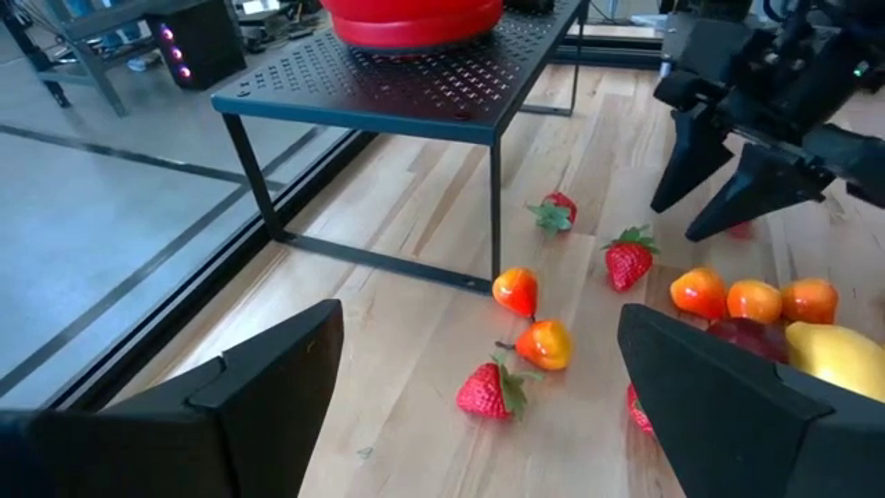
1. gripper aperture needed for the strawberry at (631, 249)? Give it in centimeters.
Approximately 4.1 cm
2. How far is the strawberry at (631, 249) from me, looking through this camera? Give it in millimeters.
Approximately 325 mm
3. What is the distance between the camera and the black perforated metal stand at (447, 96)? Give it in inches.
Approximately 11.4 in
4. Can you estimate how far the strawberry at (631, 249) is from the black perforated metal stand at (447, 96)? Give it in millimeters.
Approximately 171 mm
